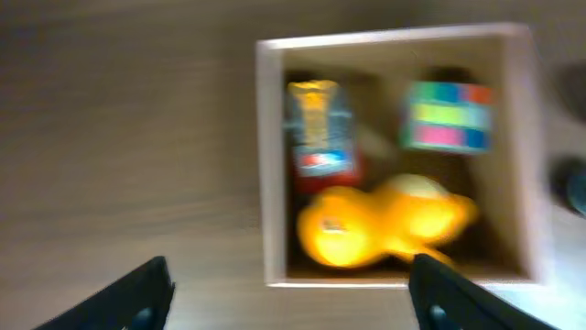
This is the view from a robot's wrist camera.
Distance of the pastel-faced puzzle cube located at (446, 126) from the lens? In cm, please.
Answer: That's 25.2 centimeters.
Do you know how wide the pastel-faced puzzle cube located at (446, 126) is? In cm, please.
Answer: I'd put it at 6.7 centimeters.
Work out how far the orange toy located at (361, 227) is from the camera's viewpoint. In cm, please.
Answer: The depth is 21.9 centimeters.
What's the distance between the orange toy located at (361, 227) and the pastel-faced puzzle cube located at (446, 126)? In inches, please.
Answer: About 4.6 inches apart.
